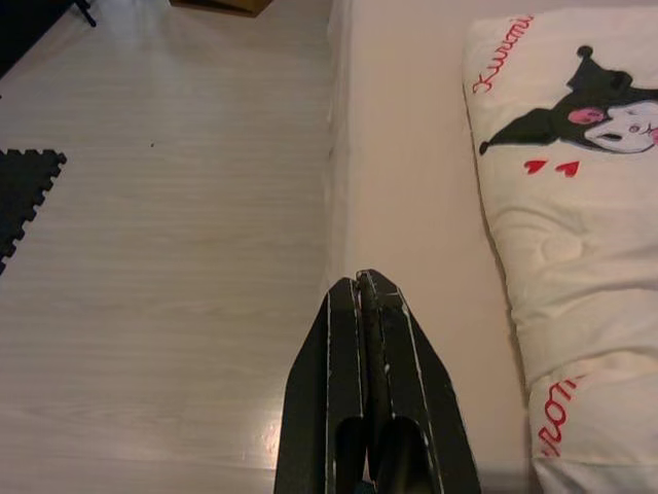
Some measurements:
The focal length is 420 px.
**Question:** Okay, the spot at pixel (514, 49) versus the spot at pixel (605, 353): which one's closer to the camera?
A) the spot at pixel (605, 353)
B) the spot at pixel (514, 49)
**Answer:** A) the spot at pixel (605, 353)

**Question:** Q: distance between the spot at pixel (352, 307) and the spot at pixel (119, 340)?
A) 915mm
B) 1819mm
**Answer:** A) 915mm

**Question:** Would you say the spot at pixel (352, 307) or the spot at pixel (119, 340) is farther from the camera?
A) the spot at pixel (352, 307)
B) the spot at pixel (119, 340)
**Answer:** B) the spot at pixel (119, 340)

**Question:** Which is nearest the camera out of the spot at pixel (585, 354) and the spot at pixel (197, 287)?
A) the spot at pixel (585, 354)
B) the spot at pixel (197, 287)
**Answer:** A) the spot at pixel (585, 354)

